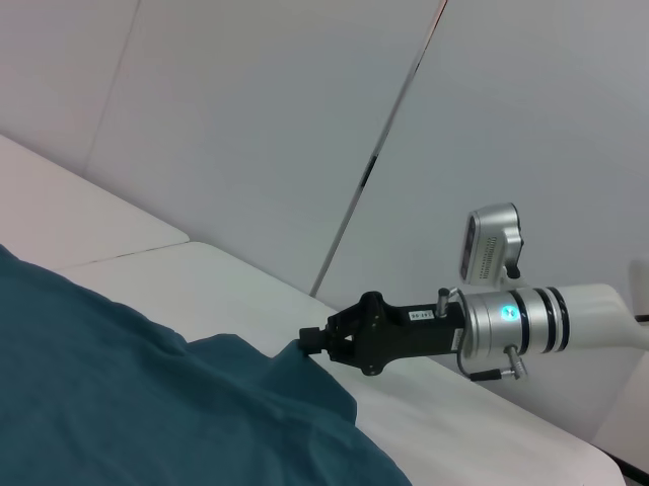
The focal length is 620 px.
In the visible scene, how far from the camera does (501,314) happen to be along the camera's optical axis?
0.52 metres

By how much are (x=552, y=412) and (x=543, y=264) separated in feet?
0.61

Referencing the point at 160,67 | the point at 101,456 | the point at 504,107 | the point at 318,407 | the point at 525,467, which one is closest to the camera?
the point at 101,456

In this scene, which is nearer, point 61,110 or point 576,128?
point 576,128

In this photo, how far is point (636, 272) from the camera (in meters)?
0.69

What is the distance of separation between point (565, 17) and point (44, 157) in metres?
0.71

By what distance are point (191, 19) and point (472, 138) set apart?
1.285 feet

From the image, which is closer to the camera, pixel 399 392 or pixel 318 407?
pixel 318 407

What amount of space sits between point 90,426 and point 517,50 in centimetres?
57.1

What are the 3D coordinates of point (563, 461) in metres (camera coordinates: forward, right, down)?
(0.651, 0.256, 0.224)

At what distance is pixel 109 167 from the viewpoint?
88.3 cm

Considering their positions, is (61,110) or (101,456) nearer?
(101,456)

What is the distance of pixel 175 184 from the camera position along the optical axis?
855mm

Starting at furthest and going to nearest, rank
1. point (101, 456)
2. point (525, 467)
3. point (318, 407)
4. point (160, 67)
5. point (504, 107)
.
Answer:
point (160, 67)
point (504, 107)
point (525, 467)
point (318, 407)
point (101, 456)

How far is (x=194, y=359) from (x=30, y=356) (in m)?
0.12

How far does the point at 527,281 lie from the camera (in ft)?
2.38

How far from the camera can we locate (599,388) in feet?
2.40

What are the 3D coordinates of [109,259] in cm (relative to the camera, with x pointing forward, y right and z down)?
(66.0, -22.2, 1.3)

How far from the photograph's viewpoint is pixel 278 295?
774 millimetres

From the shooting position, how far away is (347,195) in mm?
778

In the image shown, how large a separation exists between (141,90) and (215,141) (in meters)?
0.13

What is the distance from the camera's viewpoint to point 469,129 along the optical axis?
71.5 cm

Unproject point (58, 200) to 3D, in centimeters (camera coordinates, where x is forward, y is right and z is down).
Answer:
(76.0, -31.7, -5.7)
